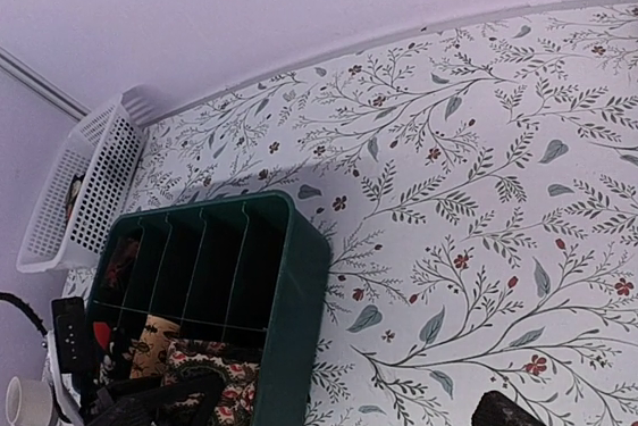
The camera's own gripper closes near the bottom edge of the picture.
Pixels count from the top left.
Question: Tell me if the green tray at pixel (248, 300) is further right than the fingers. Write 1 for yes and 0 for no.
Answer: 0

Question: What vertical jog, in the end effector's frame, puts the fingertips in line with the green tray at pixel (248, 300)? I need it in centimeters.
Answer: Down 12.8 cm.

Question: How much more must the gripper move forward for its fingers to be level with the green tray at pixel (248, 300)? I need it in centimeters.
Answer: Around 22.4 cm.

